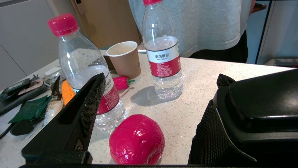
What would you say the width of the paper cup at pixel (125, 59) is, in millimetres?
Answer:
approx. 67mm
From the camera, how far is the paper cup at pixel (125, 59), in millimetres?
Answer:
approx. 359mm
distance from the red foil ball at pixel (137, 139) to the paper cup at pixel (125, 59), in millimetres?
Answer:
approx. 215mm
